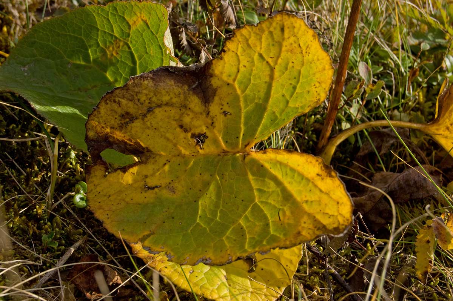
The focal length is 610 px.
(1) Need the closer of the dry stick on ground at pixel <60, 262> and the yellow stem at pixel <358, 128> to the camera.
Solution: Should be the dry stick on ground.
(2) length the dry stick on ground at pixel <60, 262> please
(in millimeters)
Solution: That's around 30mm.
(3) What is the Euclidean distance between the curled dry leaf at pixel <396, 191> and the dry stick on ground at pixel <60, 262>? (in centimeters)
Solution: 16.5cm or so.
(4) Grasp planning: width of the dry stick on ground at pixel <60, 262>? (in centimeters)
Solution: 0.3cm or so.
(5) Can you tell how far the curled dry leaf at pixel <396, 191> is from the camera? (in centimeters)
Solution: 30.6cm.
